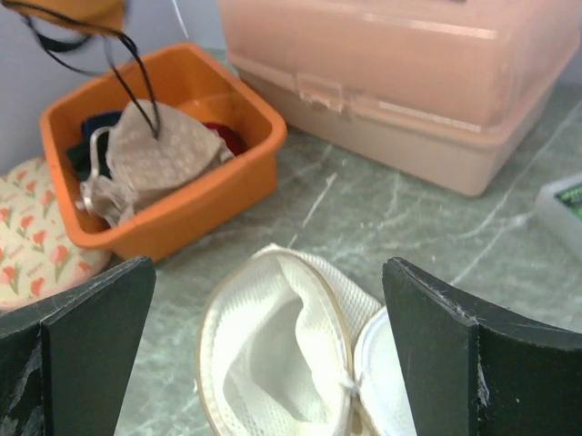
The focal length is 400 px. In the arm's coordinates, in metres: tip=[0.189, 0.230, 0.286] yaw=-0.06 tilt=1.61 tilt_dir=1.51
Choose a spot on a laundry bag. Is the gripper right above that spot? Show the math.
Laundry bag: at (299, 376)
Where the gripper would land: (342, 420)
Offset right in the image ≈ -0.045 m
Offset up in the image ≈ 0.057 m
Image right, in the arm's axes = (cos(yaw), sin(yaw)) = (cos(-0.06), sin(-0.06)) = (0.998, -0.060)
Image up, in the arm's axes = (-sin(yaw), cos(yaw)) = (0.060, 0.998)
Move = offset right · image right + offset up · image up = -0.045 · (0.998, -0.060) + 0.057 · (0.060, 0.998) = (-0.041, 0.060) m
Target = tip + move = (0.189, 0.230) + (-0.041, 0.060) = (0.148, 0.290) m
Distance to move = √((-0.041)² + 0.060²) = 0.073 m
Lined up (within 0.02 m)? 0.073 ≥ 0.02, so no
